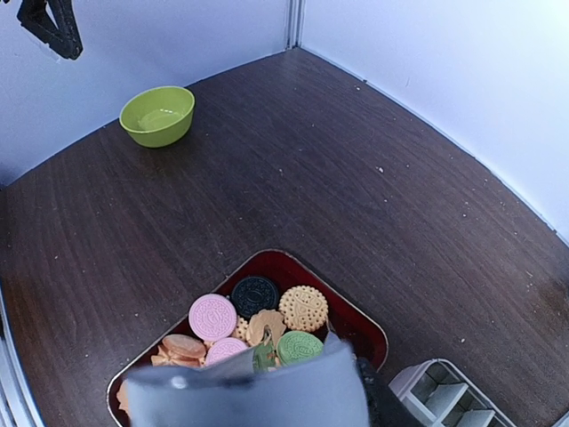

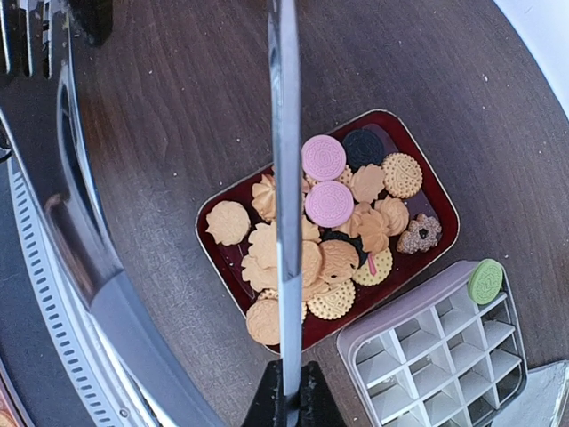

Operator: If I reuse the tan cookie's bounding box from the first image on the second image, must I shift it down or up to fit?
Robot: up
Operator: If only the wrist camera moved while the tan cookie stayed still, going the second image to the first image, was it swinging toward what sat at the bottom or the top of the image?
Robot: the top
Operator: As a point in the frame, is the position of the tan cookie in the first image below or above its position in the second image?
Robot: below
